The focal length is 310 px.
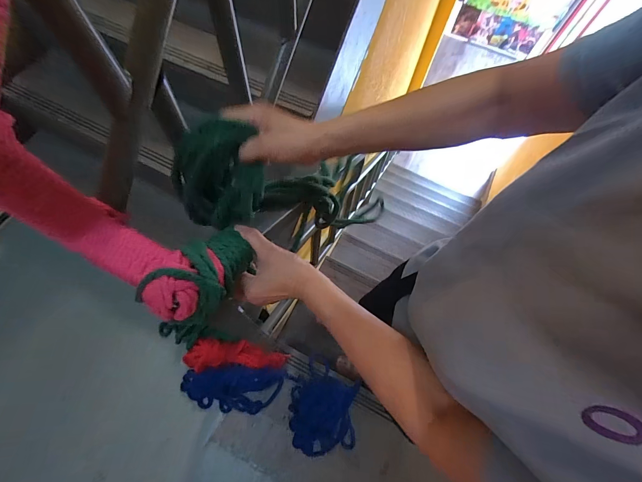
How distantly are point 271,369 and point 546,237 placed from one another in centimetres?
99.5

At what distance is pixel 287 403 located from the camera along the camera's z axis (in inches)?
40.37

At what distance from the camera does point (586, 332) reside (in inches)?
6.60

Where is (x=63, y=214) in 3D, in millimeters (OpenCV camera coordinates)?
(-263, -27, 314)

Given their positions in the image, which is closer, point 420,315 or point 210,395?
point 420,315

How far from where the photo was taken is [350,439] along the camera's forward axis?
1.01 metres

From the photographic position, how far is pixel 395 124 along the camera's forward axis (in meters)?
0.36

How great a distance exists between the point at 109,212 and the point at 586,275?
45.1 centimetres

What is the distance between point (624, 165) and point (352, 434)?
1089mm

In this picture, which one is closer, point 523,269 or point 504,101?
point 523,269

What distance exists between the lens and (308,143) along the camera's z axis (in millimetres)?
357

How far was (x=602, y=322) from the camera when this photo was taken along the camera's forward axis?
162 millimetres

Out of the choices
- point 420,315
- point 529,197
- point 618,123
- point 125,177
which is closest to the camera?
point 618,123

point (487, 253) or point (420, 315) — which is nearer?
point (487, 253)

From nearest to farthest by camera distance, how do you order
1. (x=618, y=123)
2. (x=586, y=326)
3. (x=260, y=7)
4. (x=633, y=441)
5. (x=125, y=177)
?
1. (x=633, y=441)
2. (x=586, y=326)
3. (x=618, y=123)
4. (x=125, y=177)
5. (x=260, y=7)

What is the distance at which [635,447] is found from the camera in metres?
0.13

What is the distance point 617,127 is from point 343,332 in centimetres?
29.8

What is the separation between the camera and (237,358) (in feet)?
3.44

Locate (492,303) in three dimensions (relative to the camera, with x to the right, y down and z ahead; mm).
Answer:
(130, 48, 232)

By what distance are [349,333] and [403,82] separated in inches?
91.96

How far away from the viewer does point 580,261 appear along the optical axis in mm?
191

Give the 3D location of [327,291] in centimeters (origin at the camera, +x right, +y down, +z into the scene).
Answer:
(0.9, 6.4, 39.2)

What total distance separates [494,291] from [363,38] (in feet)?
3.14
